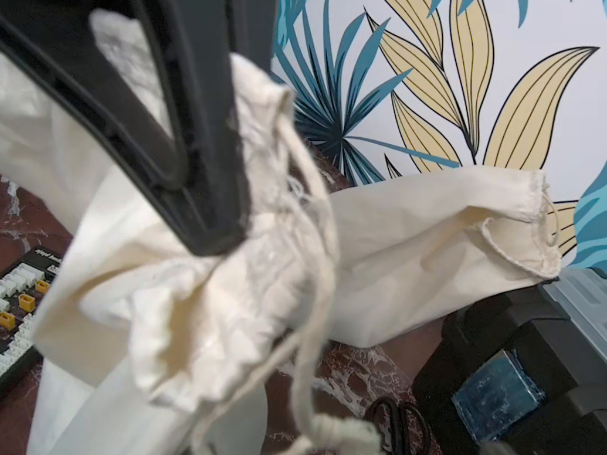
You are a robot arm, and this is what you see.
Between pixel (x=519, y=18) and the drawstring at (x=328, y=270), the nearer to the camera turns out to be the drawstring at (x=328, y=270).
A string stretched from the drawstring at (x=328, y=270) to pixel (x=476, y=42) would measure 55.6cm.
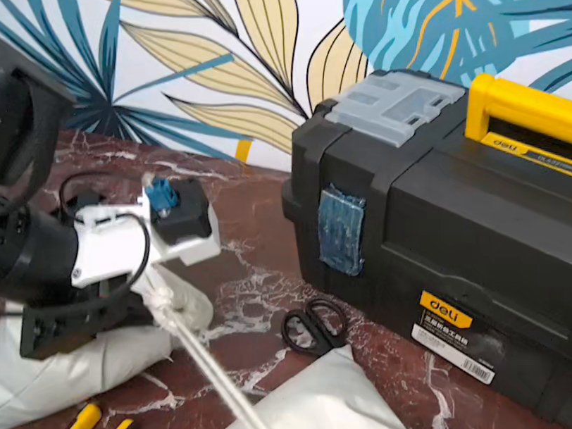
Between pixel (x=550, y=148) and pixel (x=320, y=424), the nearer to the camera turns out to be pixel (x=320, y=424).
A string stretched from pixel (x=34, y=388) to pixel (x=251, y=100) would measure 43.7cm.
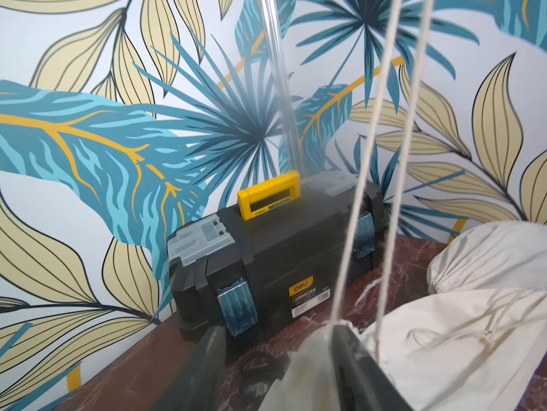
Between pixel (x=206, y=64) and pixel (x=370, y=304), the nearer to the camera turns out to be pixel (x=370, y=304).
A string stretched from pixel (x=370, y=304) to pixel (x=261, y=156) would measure 46.5cm.
